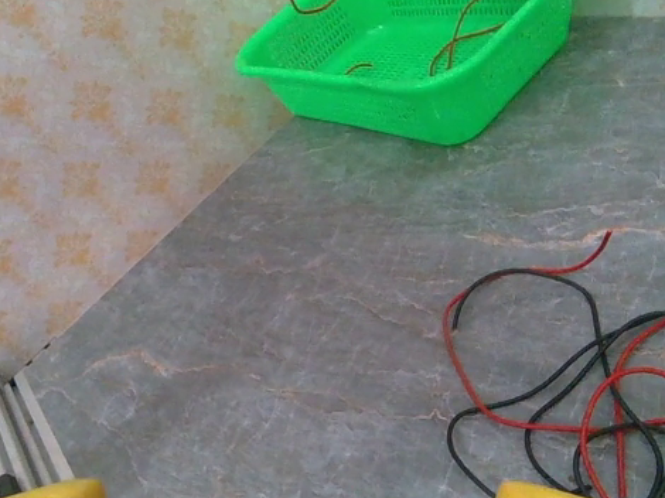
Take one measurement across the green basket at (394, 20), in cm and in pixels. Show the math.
True span ≈ 37.0 cm
Edges: (239, 54), (552, 54)
Apparent span = 552 - 239 = 313 px
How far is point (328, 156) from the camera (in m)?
0.644
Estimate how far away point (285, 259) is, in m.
0.564
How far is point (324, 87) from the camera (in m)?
0.564
